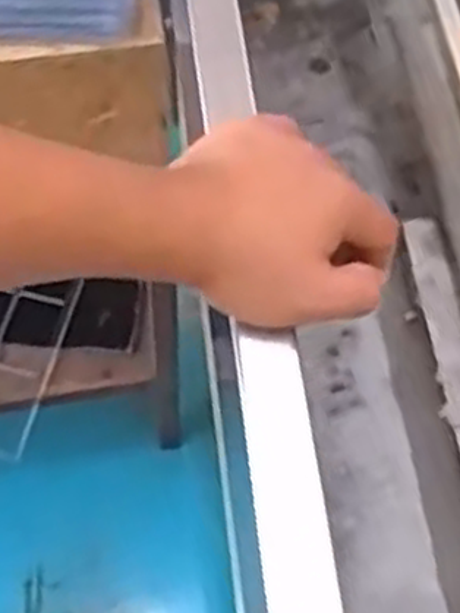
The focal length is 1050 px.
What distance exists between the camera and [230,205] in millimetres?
453

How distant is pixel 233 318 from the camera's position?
0.468 metres

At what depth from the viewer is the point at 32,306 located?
48.85 inches

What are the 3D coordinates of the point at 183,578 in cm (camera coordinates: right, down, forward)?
(-5.8, 33.5, 135.6)

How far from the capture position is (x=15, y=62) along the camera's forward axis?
2.420 feet

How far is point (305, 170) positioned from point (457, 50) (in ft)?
0.976

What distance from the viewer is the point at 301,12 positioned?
979 millimetres

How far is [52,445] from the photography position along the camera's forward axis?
137.0 centimetres

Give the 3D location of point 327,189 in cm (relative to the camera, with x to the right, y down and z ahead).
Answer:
(4.3, -5.2, 46.2)

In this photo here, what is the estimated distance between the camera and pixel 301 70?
94.2cm

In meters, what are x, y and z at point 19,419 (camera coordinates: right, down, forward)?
(-0.238, 0.125, 1.204)

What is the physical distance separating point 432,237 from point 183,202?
0.297m

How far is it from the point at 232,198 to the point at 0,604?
3.270ft

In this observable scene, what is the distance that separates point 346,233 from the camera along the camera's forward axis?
0.469 metres

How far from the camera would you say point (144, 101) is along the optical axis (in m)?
0.806
